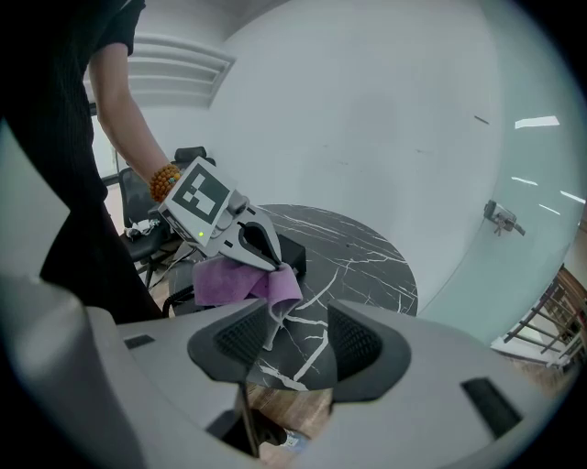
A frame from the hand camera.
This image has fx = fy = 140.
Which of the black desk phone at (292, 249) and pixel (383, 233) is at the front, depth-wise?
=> The black desk phone at (292, 249).
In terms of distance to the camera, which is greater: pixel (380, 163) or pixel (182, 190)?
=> Pixel (380, 163).
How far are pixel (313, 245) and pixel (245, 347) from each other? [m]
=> 0.409 metres.
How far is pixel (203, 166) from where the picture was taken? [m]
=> 0.130 metres.
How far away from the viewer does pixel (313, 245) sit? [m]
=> 0.466 metres.
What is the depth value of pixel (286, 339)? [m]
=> 0.201 metres.
